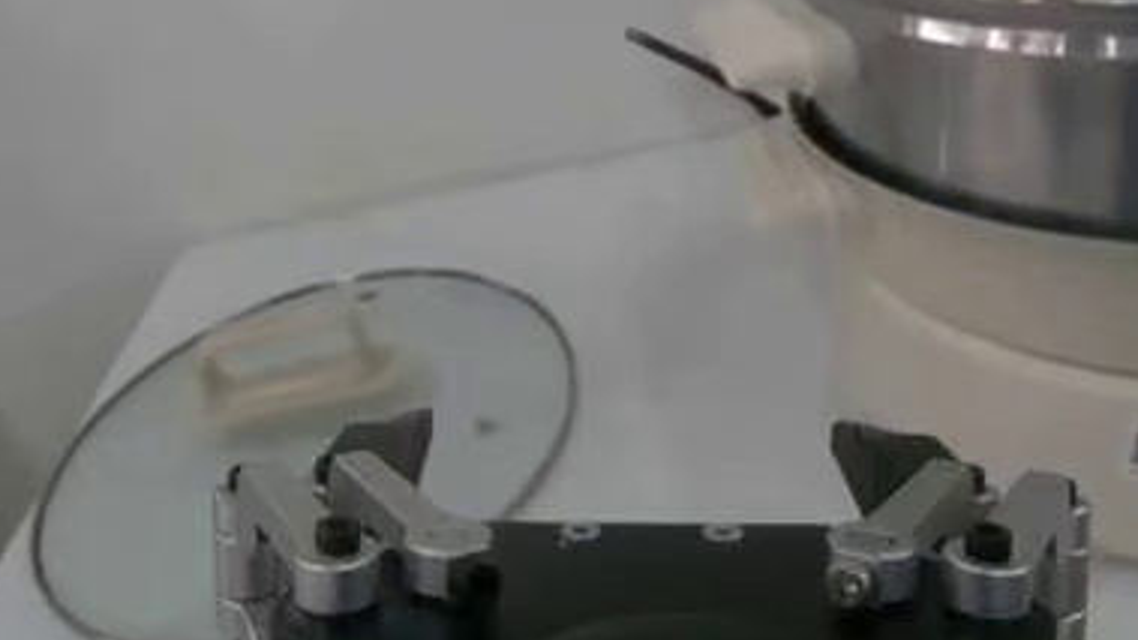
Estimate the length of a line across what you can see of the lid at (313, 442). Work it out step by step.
Real size ≈ 27.6 cm
Edges: (41, 582), (554, 320)
Size in pixels = √((554 − 41)² + (582 − 320)²) = 576 px
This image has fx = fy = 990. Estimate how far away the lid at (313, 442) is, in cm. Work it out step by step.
Depth = focal length × real size / size in pixels = 990 × 27.6 / 576 = 47.4 cm
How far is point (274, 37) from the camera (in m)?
0.670
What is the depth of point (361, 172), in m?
0.721
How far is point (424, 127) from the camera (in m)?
0.708
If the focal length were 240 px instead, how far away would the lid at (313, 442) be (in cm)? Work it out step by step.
Depth = focal length × real size / size in pixels = 240 × 27.6 / 576 = 11.5 cm
